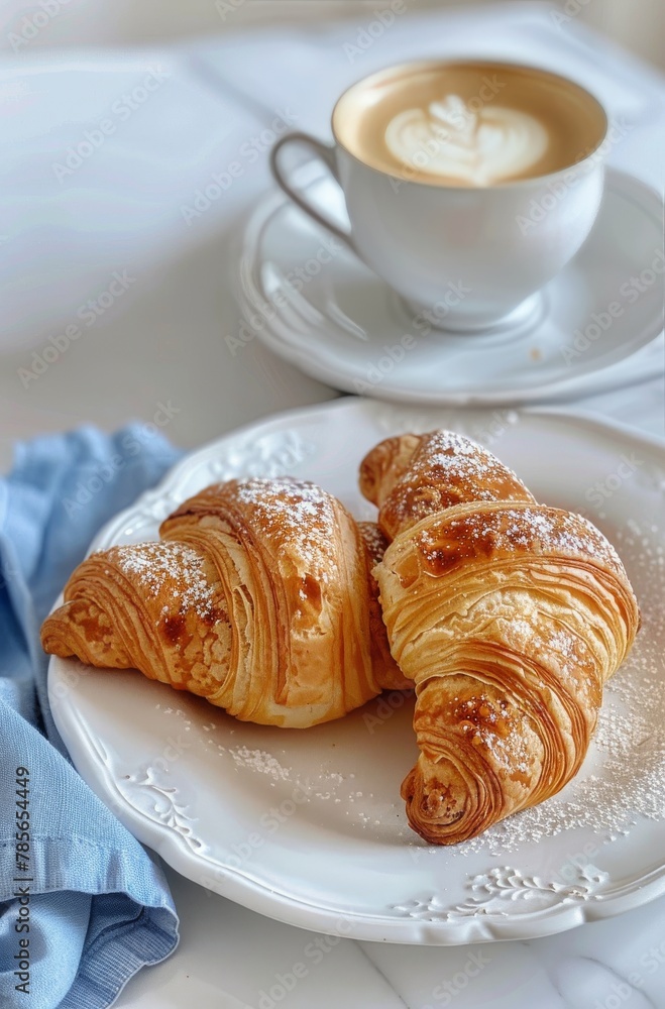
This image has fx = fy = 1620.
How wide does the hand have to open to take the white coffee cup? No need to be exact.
Approximately 95 millimeters
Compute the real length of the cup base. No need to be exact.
Approximately 49 millimeters
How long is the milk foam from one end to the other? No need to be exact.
Approximately 60 millimeters
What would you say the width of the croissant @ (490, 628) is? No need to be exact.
Approximately 69 millimeters
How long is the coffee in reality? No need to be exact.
Approximately 102 millimeters
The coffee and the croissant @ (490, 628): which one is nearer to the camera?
The croissant
